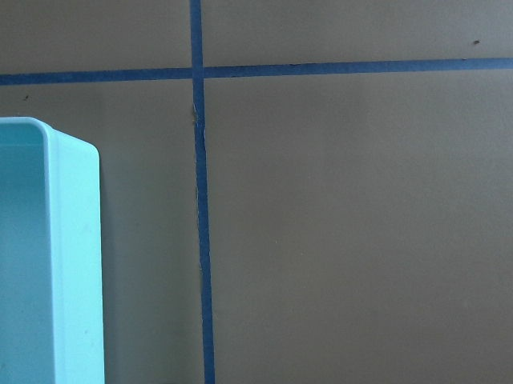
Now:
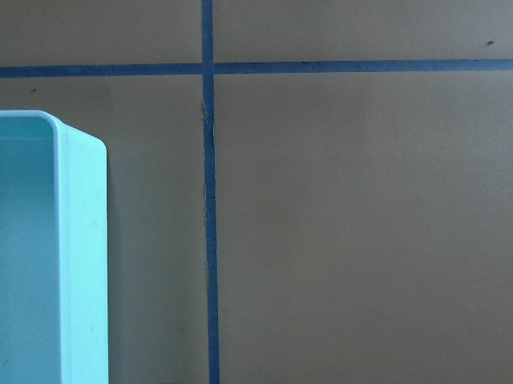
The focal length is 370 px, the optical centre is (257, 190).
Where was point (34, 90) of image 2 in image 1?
[27, 96]
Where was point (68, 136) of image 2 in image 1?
[59, 142]
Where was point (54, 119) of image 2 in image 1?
[44, 125]
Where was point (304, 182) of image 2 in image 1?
[295, 183]
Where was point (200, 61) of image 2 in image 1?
[190, 65]
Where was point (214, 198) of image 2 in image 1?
[206, 201]
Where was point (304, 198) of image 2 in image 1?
[296, 199]
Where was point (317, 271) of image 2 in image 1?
[310, 271]
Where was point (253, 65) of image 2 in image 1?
[242, 68]
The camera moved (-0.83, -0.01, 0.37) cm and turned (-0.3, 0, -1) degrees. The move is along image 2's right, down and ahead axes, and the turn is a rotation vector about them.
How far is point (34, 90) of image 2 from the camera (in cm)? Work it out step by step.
Match in image 1: (27, 96)
Lens distortion: small
With the camera's turn undone = (27, 96) rotated by (0.3, 0, 1) degrees = (28, 90)
Disparity in x = 28 - 34 = -6 px, too small to triangulate
Estimated depth ~ 34.0 cm
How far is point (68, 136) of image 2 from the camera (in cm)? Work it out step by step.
Match in image 1: (59, 142)
Lens distortion: small
With the camera's turn undone = (59, 142) rotated by (0.3, 0, 1) degrees = (60, 137)
Disparity in x = 60 - 68 = -8 px, too small to triangulate
Estimated depth ~ 25.1 cm
